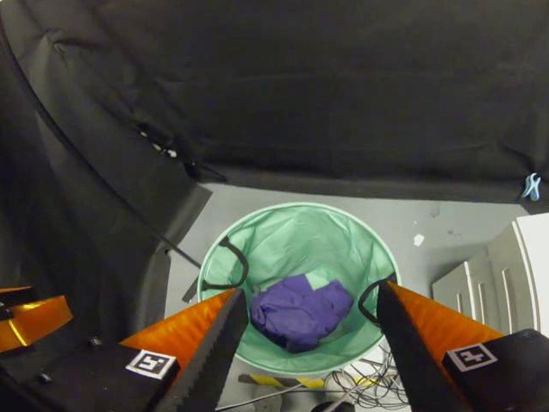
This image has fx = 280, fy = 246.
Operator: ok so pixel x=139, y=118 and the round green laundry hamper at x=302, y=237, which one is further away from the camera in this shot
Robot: pixel x=139, y=118
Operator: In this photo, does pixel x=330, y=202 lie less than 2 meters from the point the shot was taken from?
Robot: yes
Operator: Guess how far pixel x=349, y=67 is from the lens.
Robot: 0.559 meters
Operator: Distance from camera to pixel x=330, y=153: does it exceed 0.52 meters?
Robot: yes
